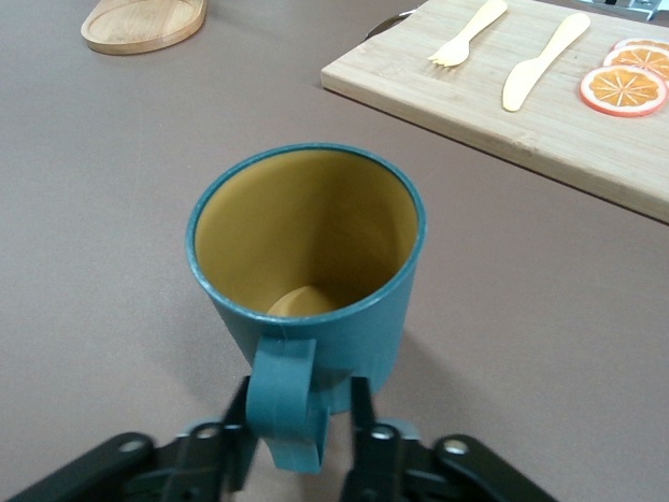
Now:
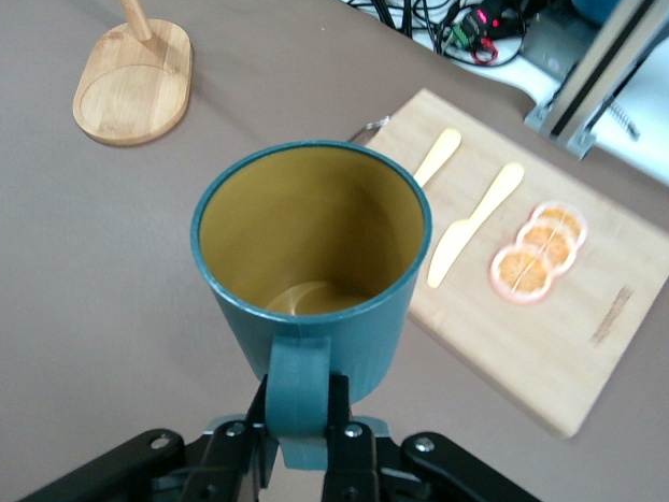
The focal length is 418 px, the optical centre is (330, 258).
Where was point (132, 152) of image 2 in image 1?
[142, 57]
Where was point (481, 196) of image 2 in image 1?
[545, 43]
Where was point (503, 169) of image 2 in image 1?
[564, 19]
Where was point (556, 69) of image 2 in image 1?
out of view
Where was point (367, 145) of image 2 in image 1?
[402, 22]
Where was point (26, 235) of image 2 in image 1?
[13, 125]
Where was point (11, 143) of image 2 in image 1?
[11, 62]
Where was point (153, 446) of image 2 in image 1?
on the gripper
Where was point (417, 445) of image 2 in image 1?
on the gripper
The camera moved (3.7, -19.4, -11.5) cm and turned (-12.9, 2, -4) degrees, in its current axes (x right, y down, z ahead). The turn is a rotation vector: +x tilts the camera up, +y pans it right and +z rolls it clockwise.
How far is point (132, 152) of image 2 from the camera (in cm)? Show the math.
Match in image 1: (142, 57)
Lens distortion: small
With the camera's turn undone = (142, 57) rotated by (12.9, -2, 4) degrees = (113, -97)
Disparity in y = -97 − 152 = -249 px
Pixels from centre = -97 − 258 = -355 px
Depth = (focal length × move down − pixels from centre × move ahead) ÷ disparity = (418 × (-19.4) − (-355) × (-11.5)) ÷ (-249) = (-8109.2 − 4082.5) ÷ (-249) = -12191.7 ÷ (-249) = 49.0 cm
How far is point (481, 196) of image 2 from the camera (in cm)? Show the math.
Match in image 1: (545, 43)
Lens distortion: small
With the camera's turn undone = (545, 43) rotated by (12.9, -2, 4) degrees = (578, -69)
Disparity in y = -69 − 196 = -265 px
Pixels from centre = -69 − 258 = -327 px
Depth = (focal length × move down − pixels from centre × move ahead) ÷ disparity = (418 × (-19.4) − (-327) × (-11.5)) ÷ (-265) = (-8109.2 − 3760.5) ÷ (-265) = -11869.7 ÷ (-265) = 44.8 cm
